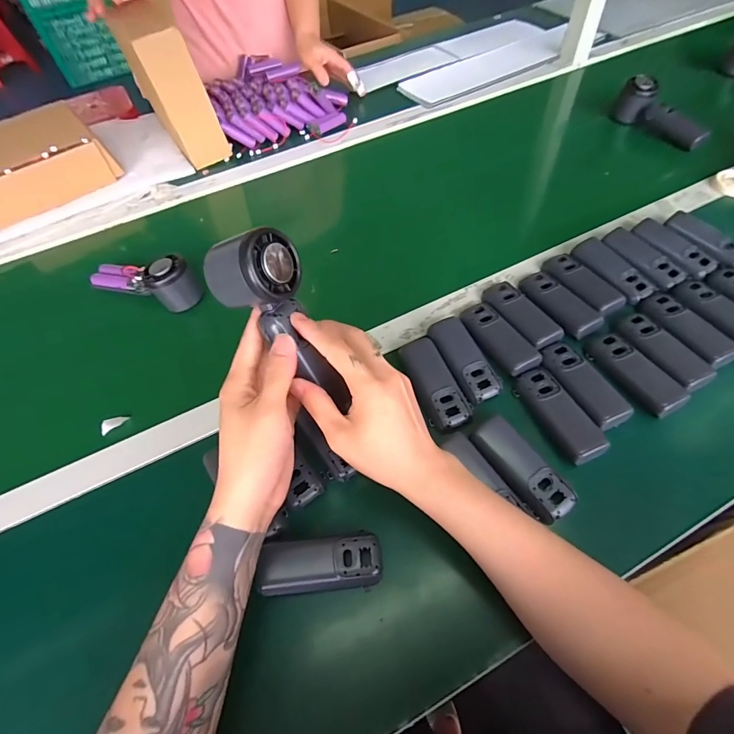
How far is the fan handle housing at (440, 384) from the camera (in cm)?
44.8
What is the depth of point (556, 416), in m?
0.41
